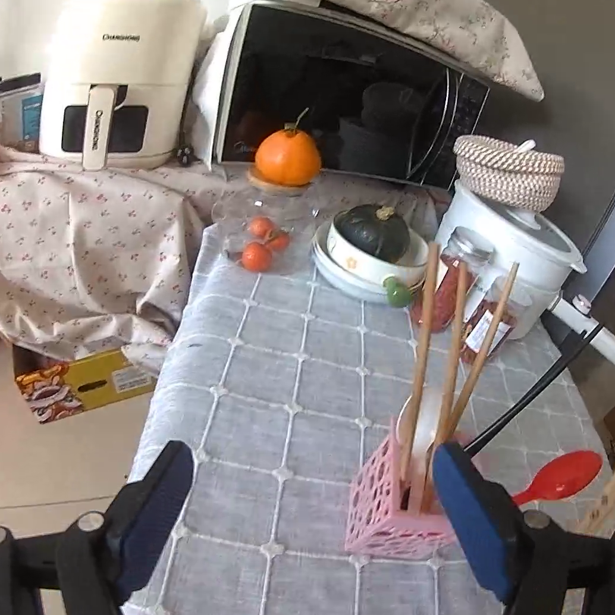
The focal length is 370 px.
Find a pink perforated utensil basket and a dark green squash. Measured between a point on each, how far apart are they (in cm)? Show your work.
Pink perforated utensil basket: at (382, 528), depth ~ 21.6 cm
Dark green squash: at (375, 230), depth ~ 45.8 cm
Difference in the image plane ~ 27.7 cm
Depth difference = 45.8 - 21.6 = 24.2 cm
Distance = sqrt(difference in the image plane**2 + depth difference**2) = sqrt(27.7**2 + 24.2**2) = 36.8 cm
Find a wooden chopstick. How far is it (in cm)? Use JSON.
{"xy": [507, 286], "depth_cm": 20.7}
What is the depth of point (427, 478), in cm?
23.2
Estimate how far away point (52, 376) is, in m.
0.491
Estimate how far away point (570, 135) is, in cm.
49.4
